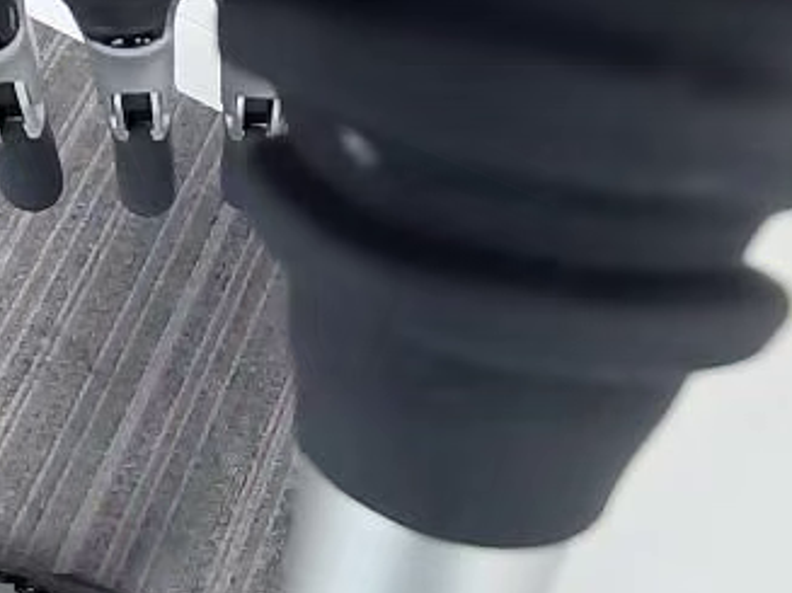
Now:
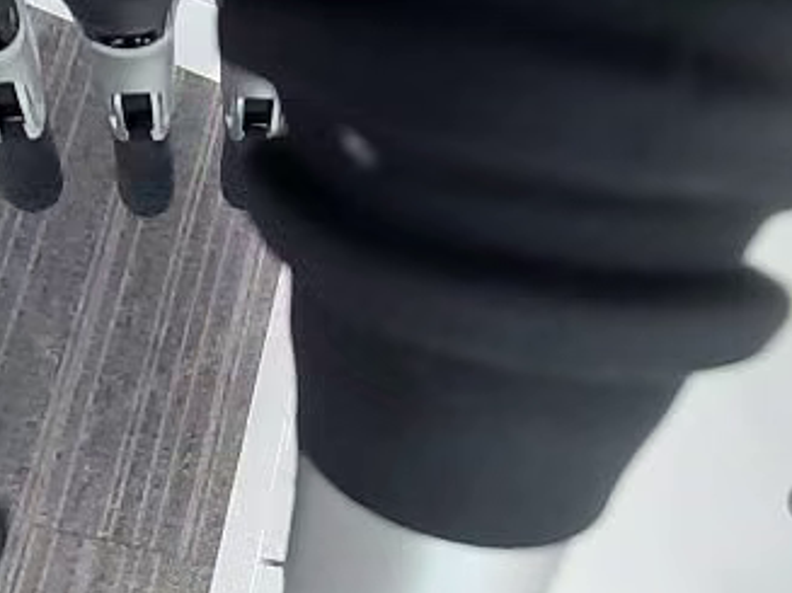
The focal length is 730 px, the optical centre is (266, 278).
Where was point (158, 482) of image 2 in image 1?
out of view
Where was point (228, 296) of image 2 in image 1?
hidden
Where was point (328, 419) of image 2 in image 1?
on the gripper
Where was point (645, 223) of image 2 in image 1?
on the gripper
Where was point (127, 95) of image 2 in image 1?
on the gripper
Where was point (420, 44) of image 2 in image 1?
on the gripper
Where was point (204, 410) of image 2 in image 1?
hidden
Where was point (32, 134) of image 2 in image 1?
on the gripper
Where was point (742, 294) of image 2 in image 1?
on the gripper
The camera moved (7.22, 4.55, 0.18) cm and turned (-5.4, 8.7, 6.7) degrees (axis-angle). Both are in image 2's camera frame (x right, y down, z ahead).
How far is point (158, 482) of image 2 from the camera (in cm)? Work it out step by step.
Same point in image 1: out of view, so can't triangulate
Estimated depth ≈ 57.7 cm
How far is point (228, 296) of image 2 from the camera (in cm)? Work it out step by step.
Same point in image 1: hidden, so can't triangulate
Estimated depth ≈ 62.8 cm
